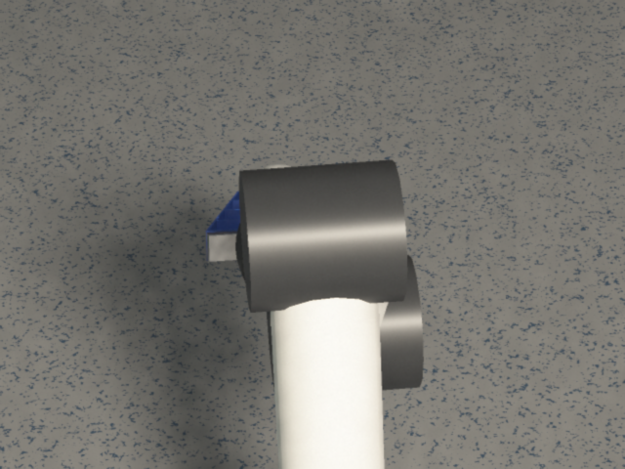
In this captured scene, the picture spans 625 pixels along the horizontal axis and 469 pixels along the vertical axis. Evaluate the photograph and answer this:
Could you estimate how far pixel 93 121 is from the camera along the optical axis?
206.5 centimetres

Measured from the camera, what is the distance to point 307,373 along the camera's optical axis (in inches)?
47.82

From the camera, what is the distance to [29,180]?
1986mm

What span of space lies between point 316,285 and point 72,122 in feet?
2.980

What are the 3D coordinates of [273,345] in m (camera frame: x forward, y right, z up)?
(1.232, -0.020, -0.057)

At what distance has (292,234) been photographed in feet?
3.865

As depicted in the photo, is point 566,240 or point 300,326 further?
point 566,240

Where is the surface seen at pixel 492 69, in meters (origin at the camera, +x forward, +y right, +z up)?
(2.127, 0.160, 0.146)

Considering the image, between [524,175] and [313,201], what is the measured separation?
81.3 cm

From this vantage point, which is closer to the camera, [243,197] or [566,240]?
[243,197]

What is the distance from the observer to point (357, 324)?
1.208 metres

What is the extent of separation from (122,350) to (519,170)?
396mm

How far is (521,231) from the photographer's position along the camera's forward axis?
1.906 meters

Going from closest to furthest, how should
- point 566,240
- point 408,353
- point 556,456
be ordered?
point 408,353 → point 556,456 → point 566,240

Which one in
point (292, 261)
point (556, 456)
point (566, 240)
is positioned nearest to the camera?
point (292, 261)

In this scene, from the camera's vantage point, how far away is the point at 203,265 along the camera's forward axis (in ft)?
6.150

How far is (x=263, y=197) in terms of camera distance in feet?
3.883

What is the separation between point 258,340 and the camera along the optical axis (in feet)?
5.867

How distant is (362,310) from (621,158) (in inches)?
32.54

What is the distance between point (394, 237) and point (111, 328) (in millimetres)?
656

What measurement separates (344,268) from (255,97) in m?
0.924

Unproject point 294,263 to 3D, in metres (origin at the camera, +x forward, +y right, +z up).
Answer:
(1.180, -0.009, -0.014)

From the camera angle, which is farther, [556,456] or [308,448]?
[556,456]
